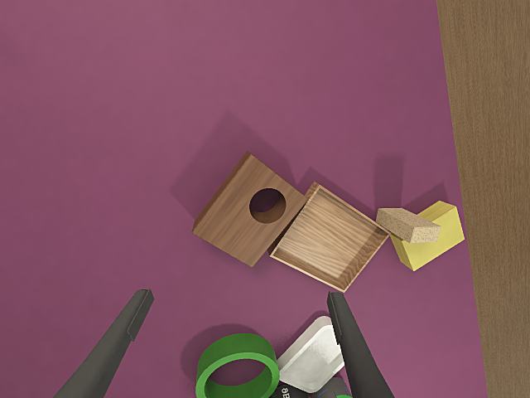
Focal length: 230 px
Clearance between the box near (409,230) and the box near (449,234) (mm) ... 6
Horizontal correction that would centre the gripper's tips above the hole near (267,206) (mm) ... 37
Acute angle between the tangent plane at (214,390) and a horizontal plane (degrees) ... 90
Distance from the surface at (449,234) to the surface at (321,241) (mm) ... 141
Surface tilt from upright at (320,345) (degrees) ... 90
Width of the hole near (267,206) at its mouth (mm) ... 32
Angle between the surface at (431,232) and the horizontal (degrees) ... 0
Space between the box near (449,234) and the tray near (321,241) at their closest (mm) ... 10
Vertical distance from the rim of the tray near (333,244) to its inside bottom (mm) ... 11
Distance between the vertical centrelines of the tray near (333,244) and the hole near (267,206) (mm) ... 88
